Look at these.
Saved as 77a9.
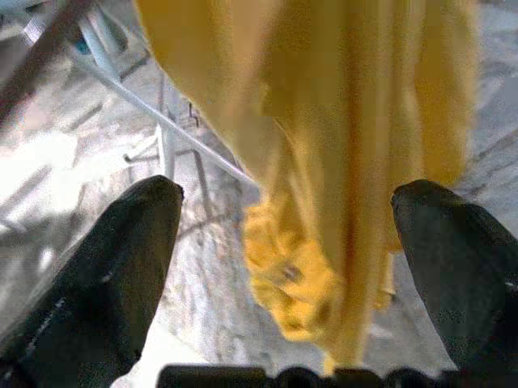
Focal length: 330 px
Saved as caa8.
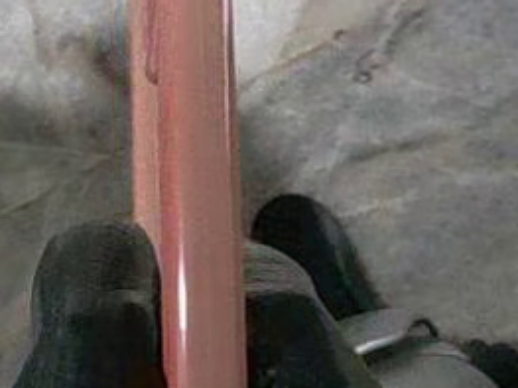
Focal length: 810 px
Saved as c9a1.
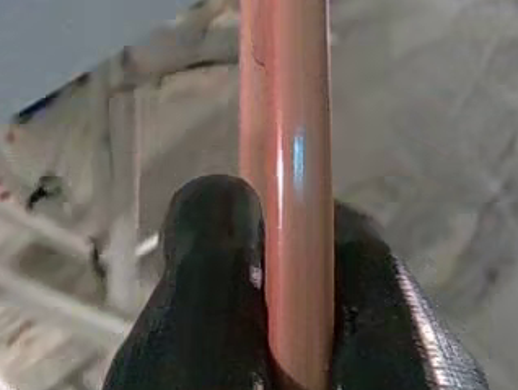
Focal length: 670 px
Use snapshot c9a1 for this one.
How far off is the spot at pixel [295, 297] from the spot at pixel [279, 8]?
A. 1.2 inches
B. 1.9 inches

A

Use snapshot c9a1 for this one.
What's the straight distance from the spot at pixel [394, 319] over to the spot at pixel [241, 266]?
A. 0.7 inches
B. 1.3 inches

A

